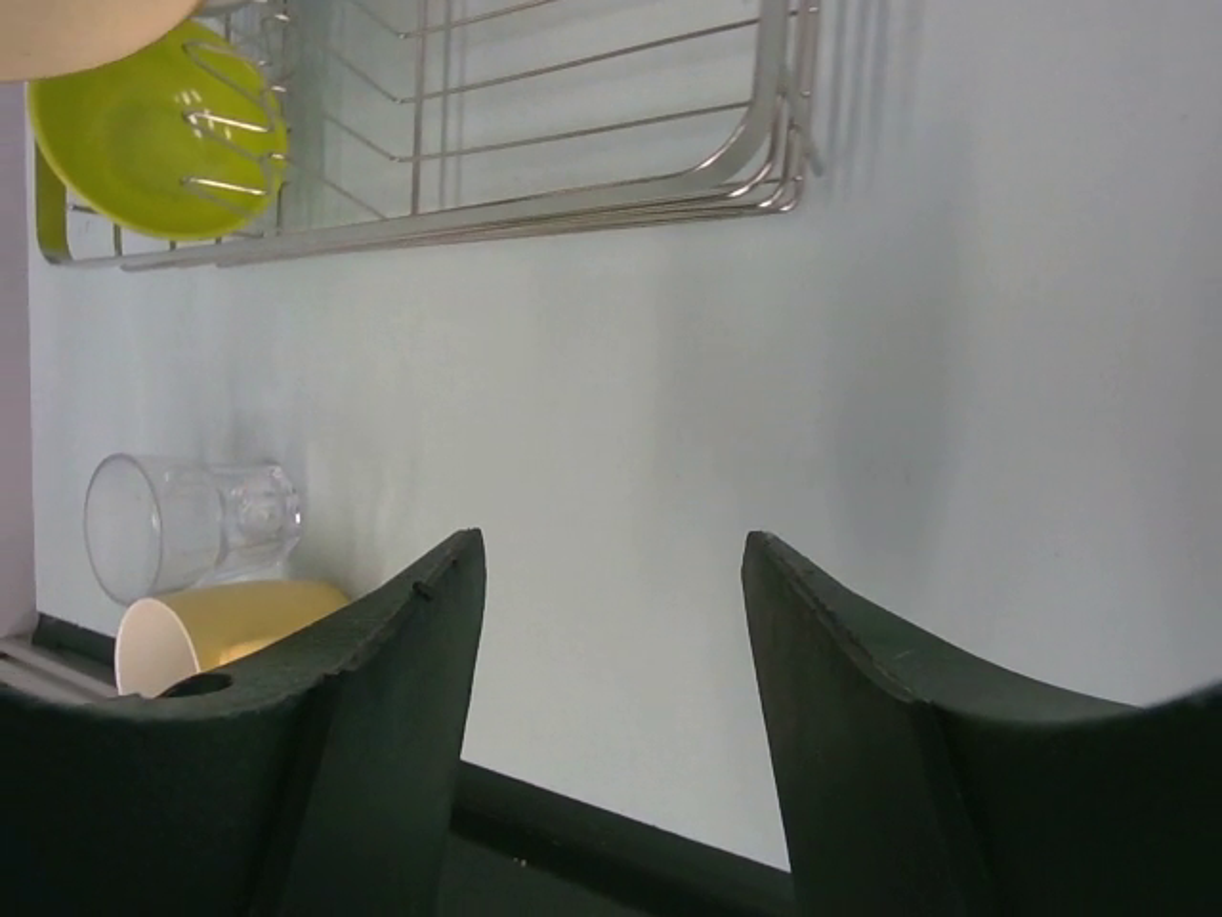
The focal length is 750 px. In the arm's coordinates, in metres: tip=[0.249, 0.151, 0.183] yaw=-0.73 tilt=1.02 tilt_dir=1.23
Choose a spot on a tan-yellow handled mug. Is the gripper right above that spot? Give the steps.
Tan-yellow handled mug: pixel (180, 635)
Going straight down, the gripper lands at: (843, 512)
Gap right in the image ≈ -0.312 m
Gap up in the image ≈ -0.064 m
Image right, in the arm's axes = (cos(yaw), sin(yaw)) = (cos(-0.73), sin(-0.73)) = (0.745, -0.667)
Image up, in the arm's axes = (-sin(yaw), cos(yaw)) = (0.667, 0.745)
Move = gap right × image right + gap up × image up = -0.312 × (0.745, -0.667) + (-0.064) × (0.667, 0.745) = (-0.275, 0.160) m
Target = tip + move = (0.249, 0.151) + (-0.275, 0.160) = (-0.026, 0.311) m
Length of the move = √((-0.275)² + 0.160²) = 0.318 m
Lined up (within 0.02 m)? 0.318 ≥ 0.02, so no
